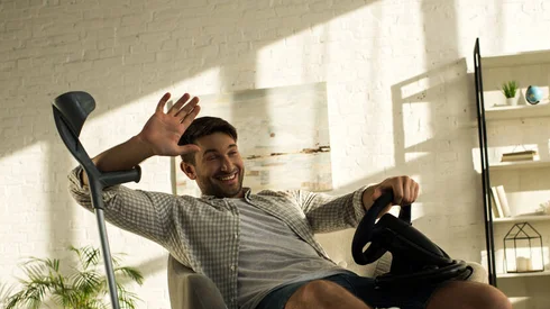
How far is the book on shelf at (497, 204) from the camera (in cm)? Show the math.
Opposite edges: (493, 186), (500, 217)
Physical span ≈ 21.5 cm
Span in the image = √((500 - 493)² + (217 - 186)²) = 32 px
Focal length ≈ 690 px
Depth = focal length × physical span / span in the image = 690 × 21.5 / 32 = 463.6 cm
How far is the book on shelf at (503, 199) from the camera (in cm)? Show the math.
Opposite edges: (499, 185), (508, 217)
Physical span ≈ 22.1 cm
Span in the image = √((508 - 499)² + (217 - 185)²) = 33 px
Depth = focal length × physical span / span in the image = 690 × 22.1 / 33 = 462.1 cm
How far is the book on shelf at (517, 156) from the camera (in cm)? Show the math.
Opposite edges: (501, 156), (537, 154)
Physical span ≈ 24.8 cm
Span in the image = √((537 - 501)² + (156 - 154)²) = 36 px
Depth = focal length × physical span / span in the image = 690 × 24.8 / 36 = 475.3 cm
